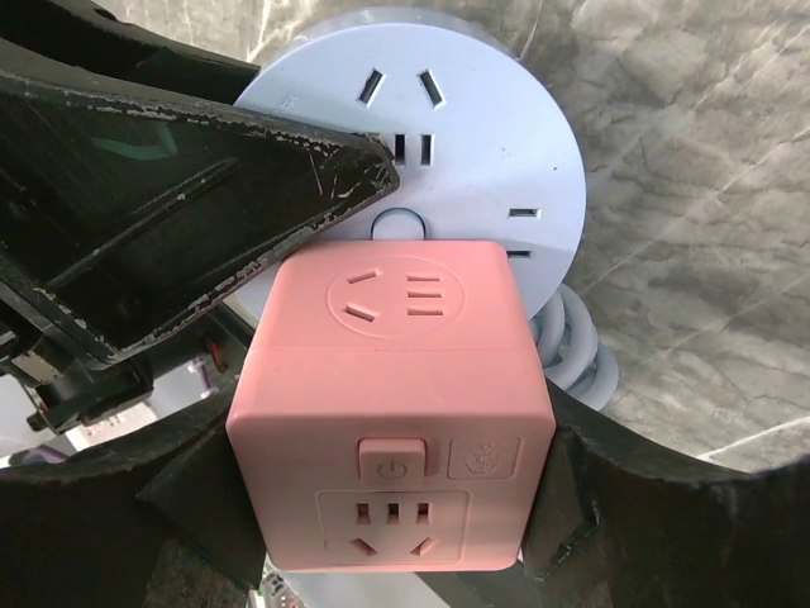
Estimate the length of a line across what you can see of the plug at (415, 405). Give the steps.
True size ≈ 5.6 cm
Opposite edges: (232, 405), (549, 405)
Apparent size = 549 − 232 = 317 px
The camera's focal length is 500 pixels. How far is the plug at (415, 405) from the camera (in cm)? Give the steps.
Depth = focal length × true size ÷ apparent size = 500 × 5.6 ÷ 317 = 8.8 cm
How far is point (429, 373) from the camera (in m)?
0.09
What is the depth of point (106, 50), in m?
0.13
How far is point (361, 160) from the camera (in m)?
0.11
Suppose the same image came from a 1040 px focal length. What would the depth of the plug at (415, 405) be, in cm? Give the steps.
Depth = focal length × true size ÷ apparent size = 1040 × 5.6 ÷ 317 = 18.4 cm
